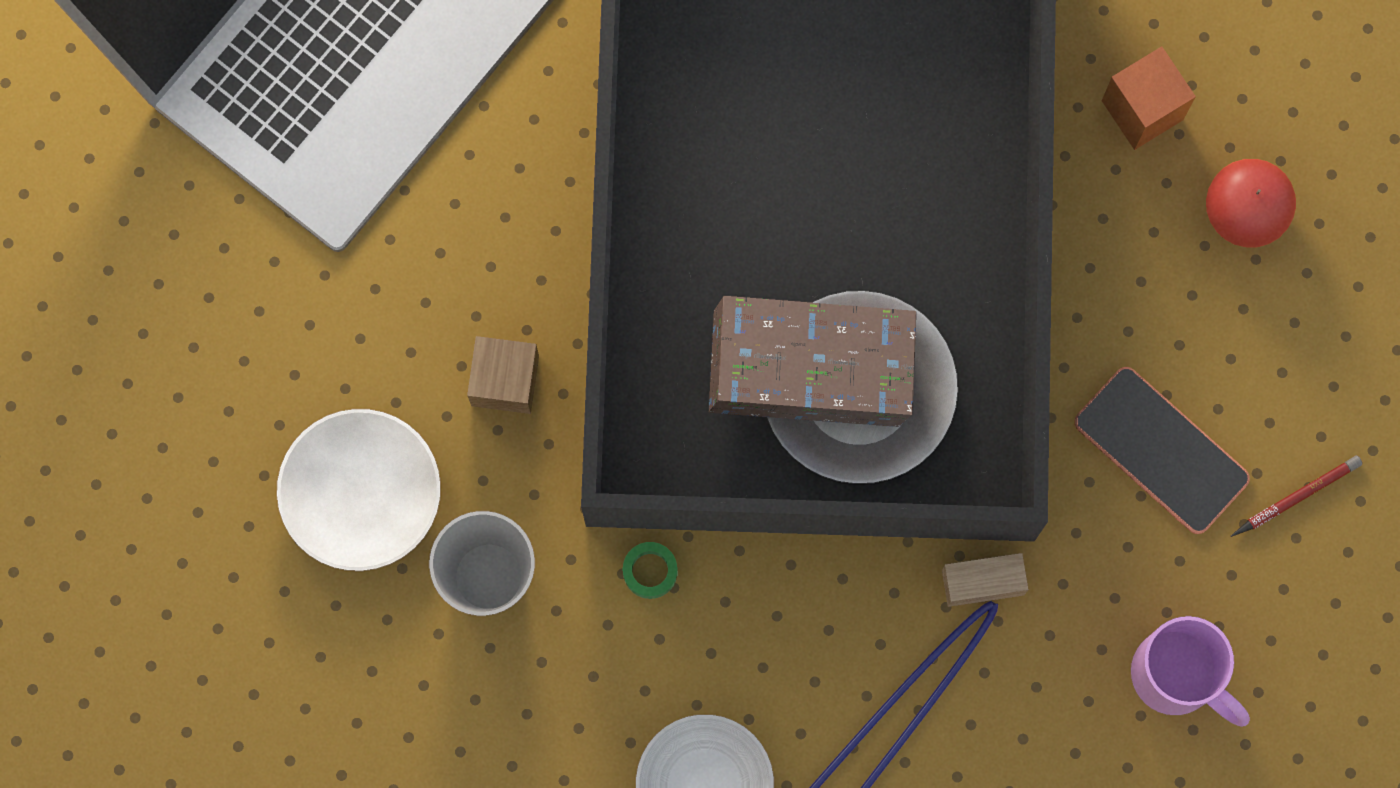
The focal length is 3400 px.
Taking depth into account, the pen at 1300,495 and the cup at 482,563 are 2.4 ft apart.
Taking depth into account, the point at 210,669 and the point at 1203,725 are 2.9 ft apart.
Taking depth into account, the point at 886,51 and the point at 579,497 are 1.6 ft apart.
Taking depth into account, the point at 580,239 and the point at 179,585 are 1.6 ft apart.
The cup at 482,563 has a depth from the camera of 9.9 ft.
Looking through the camera, the pen at 1300,495 is about 9.9 ft away.
